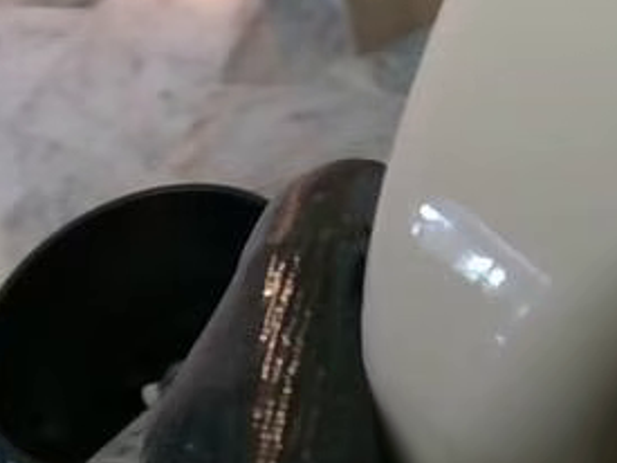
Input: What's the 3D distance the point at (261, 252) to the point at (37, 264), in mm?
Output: Approx. 733 millimetres
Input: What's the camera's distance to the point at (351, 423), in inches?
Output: Approx. 2.3 inches
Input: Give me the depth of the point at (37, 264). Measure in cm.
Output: Approx. 76.9 centimetres
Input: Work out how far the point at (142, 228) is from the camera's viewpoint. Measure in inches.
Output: Approx. 31.8 inches
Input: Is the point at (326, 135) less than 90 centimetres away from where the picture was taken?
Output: No
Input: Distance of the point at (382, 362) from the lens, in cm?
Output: Approx. 6.0 centimetres
